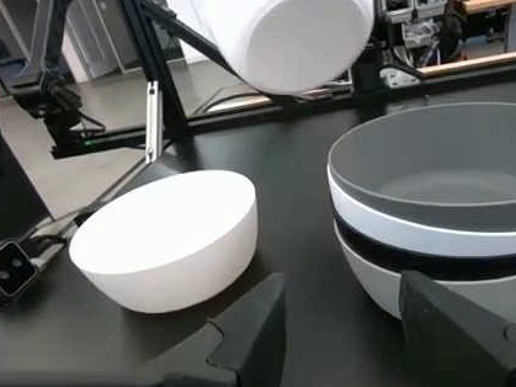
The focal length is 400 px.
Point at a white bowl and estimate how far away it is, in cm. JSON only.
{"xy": [200, 218], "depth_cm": 40.0}
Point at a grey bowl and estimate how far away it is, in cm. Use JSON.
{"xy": [466, 167], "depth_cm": 30.5}
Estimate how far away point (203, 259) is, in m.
0.287
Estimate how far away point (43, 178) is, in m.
3.283
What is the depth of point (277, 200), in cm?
44.2
